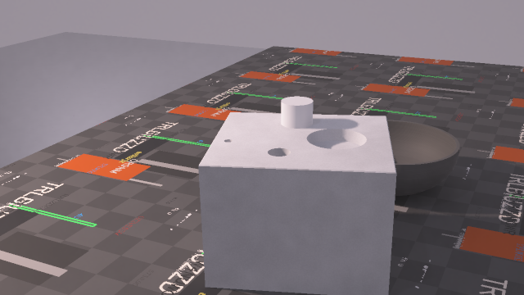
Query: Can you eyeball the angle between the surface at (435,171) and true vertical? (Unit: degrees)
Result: 7
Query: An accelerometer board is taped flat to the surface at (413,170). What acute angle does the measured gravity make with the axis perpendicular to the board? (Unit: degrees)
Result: 87
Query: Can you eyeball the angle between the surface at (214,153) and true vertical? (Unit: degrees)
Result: 90
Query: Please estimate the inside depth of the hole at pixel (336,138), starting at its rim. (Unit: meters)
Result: 0.008
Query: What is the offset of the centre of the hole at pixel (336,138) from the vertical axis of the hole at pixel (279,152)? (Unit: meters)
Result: 0.041
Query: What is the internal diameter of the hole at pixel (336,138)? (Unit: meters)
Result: 0.036
